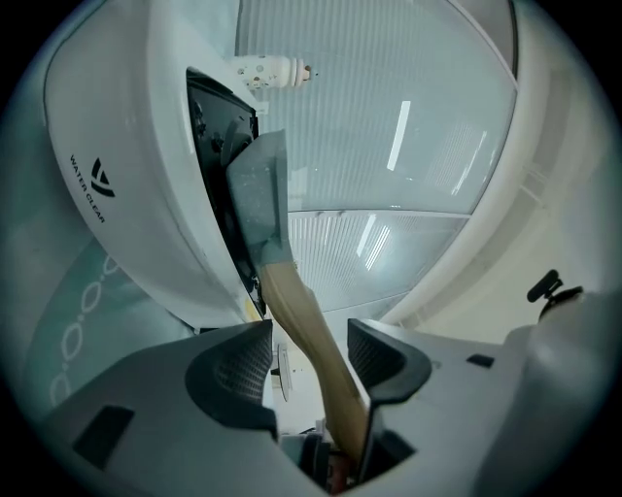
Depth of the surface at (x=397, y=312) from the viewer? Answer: roughly 84.3 inches
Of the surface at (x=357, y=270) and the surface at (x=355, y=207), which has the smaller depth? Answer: the surface at (x=355, y=207)
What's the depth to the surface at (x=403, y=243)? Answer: roughly 34.9 inches
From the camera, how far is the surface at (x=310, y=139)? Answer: roughly 16.1 inches
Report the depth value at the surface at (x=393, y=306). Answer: roughly 74.8 inches
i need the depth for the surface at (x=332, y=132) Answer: roughly 15.8 inches
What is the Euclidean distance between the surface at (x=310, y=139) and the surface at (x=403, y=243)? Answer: roughly 33.2 inches
